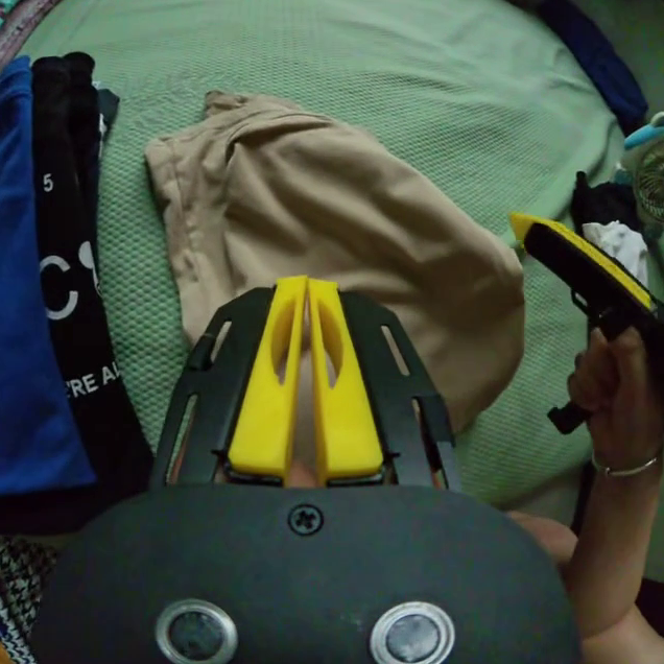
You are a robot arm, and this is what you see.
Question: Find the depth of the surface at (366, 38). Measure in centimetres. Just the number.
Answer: 28.0

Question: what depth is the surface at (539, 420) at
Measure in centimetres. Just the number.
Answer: 29.8

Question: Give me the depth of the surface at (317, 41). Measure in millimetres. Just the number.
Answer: 257

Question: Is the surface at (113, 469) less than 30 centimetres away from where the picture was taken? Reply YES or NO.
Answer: YES

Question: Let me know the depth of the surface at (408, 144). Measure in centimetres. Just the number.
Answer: 27.3

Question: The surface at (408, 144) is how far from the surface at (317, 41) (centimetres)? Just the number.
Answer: 19.6

